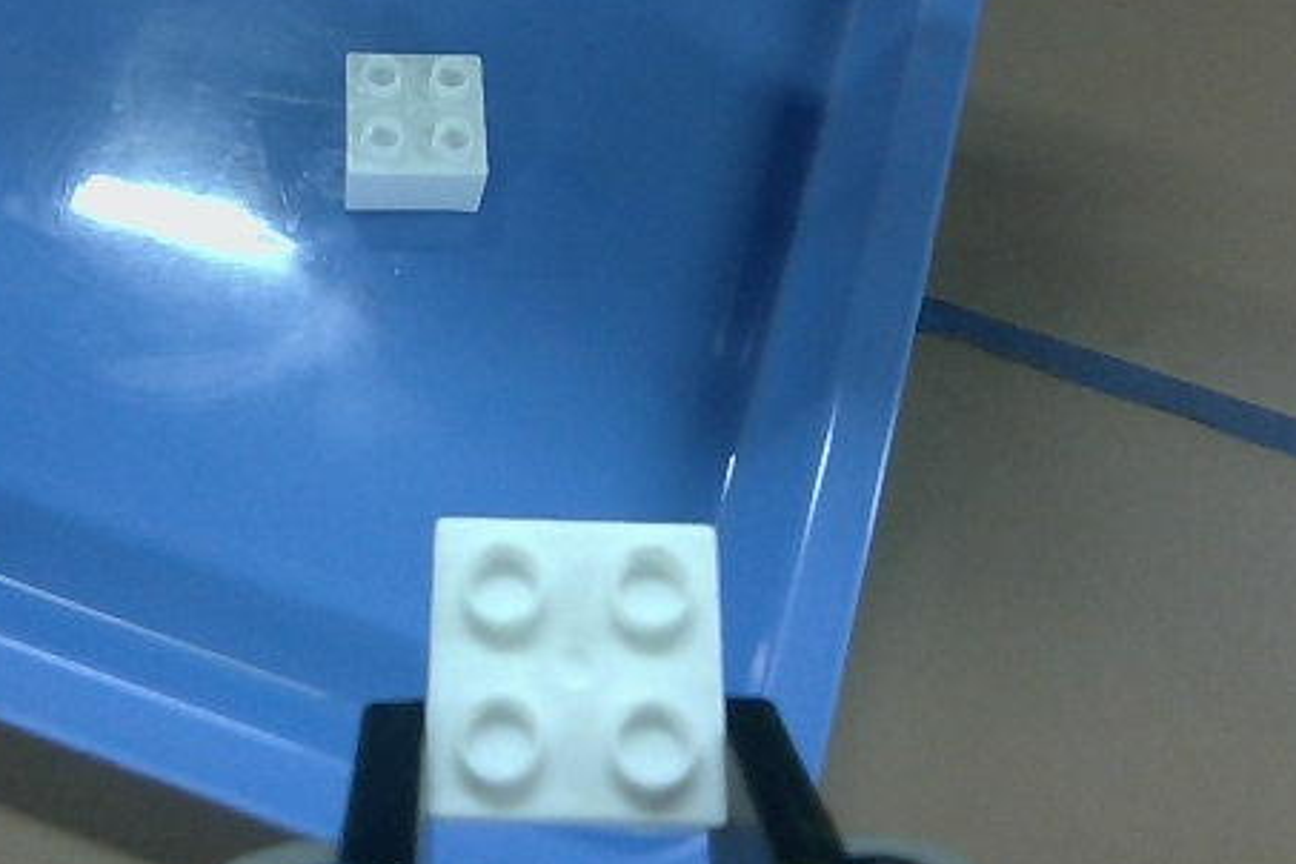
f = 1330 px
What depth would a depth sensor at the camera report for the held block in mm? A rough figure will do. Digits only.
Answer:
141
From this photo, how wide is the held block in mm? A rough figure will do. Digits only.
Answer:
31
